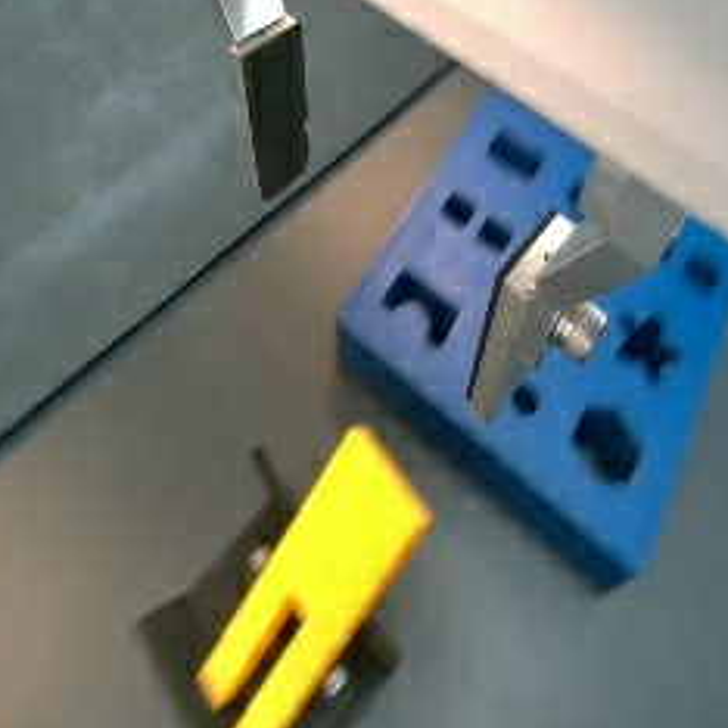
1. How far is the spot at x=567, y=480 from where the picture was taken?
approximately 30.6 cm
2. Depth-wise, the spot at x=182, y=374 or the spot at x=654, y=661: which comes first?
the spot at x=654, y=661
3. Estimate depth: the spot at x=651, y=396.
approximately 32.7 cm
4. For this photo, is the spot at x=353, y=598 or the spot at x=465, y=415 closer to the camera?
the spot at x=353, y=598
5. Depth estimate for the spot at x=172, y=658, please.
approximately 28.5 cm
